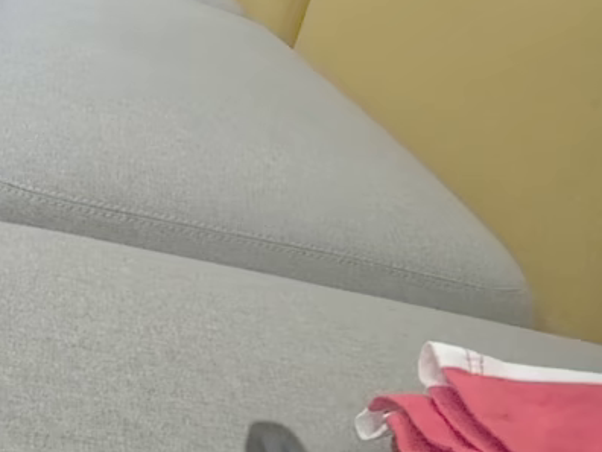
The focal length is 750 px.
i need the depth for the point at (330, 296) I'd estimate 46.8 cm.
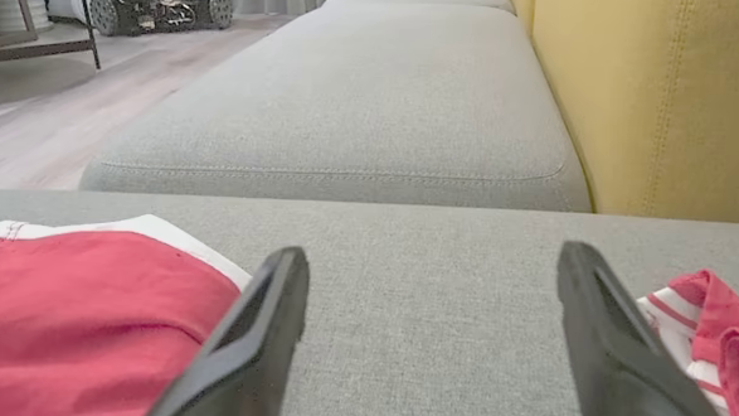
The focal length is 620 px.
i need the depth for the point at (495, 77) I'd estimate 87.0 cm.
